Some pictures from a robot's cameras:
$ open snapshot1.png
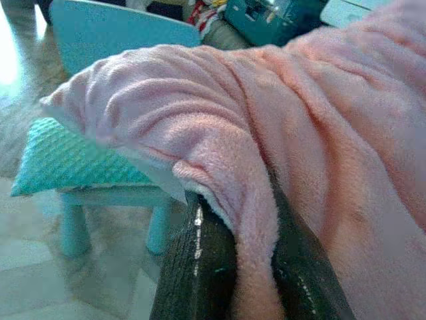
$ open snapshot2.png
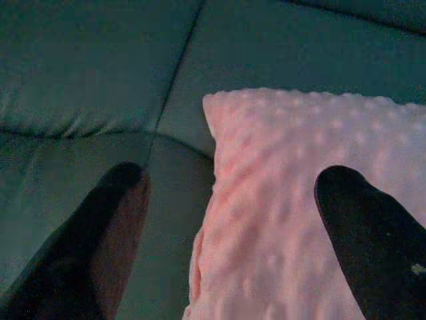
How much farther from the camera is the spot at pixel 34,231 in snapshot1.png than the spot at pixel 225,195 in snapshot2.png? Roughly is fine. 68 centimeters.
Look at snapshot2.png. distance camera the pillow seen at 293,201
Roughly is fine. 17 centimeters.
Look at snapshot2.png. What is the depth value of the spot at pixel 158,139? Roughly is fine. 29 centimeters.
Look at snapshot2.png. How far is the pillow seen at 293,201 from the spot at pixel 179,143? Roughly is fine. 15 centimeters.
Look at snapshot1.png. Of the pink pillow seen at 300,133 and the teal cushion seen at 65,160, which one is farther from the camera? The teal cushion.
